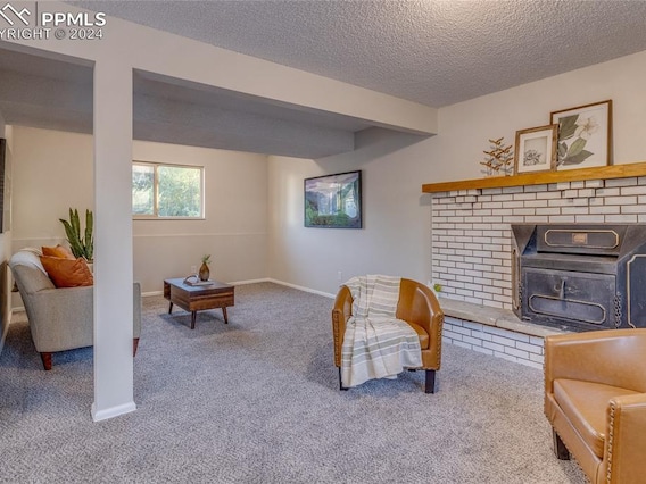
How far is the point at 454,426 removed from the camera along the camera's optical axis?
210cm

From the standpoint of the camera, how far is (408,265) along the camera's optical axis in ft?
14.7

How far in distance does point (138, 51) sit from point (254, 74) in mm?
780

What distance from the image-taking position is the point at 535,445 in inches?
75.1

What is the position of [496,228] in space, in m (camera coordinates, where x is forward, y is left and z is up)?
(3.48, -1.61, 0.12)

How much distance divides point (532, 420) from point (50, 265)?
358 centimetres

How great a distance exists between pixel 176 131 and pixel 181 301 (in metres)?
1.84

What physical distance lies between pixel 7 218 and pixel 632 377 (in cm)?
516

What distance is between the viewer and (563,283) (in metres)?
2.79

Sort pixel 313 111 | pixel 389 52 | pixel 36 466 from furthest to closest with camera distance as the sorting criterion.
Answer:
1. pixel 313 111
2. pixel 389 52
3. pixel 36 466

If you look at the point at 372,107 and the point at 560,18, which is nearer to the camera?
the point at 560,18

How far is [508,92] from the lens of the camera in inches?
136

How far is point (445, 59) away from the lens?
282 centimetres

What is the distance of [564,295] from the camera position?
9.15ft

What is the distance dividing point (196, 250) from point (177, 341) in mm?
3078

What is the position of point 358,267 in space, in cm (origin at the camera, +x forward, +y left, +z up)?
(526, -50, -36)

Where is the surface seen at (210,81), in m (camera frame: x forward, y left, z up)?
(2.60, 0.77, 1.10)

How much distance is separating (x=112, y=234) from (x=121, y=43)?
44.4 inches

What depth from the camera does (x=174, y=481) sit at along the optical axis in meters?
1.66

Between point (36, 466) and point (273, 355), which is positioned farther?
point (273, 355)

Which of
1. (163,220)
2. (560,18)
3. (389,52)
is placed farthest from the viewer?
(163,220)

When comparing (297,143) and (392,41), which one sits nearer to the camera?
(392,41)

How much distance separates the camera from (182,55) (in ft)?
8.13
